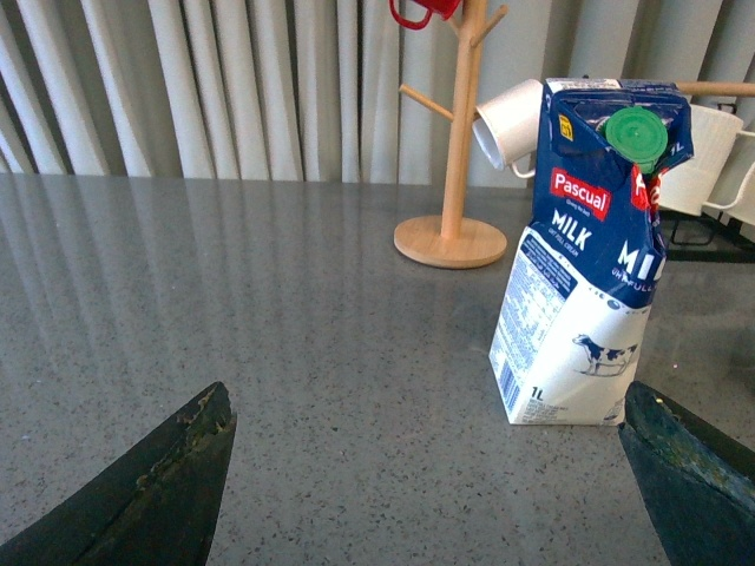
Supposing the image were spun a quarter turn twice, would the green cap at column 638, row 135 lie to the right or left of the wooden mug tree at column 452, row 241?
left

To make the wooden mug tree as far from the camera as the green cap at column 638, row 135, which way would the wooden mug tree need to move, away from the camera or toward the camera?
toward the camera

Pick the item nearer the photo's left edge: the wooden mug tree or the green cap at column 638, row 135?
the wooden mug tree

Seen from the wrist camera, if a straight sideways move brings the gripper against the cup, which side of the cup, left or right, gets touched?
left

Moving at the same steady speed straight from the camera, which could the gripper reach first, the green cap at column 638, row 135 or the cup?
the green cap

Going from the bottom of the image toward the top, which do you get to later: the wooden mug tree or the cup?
the cup

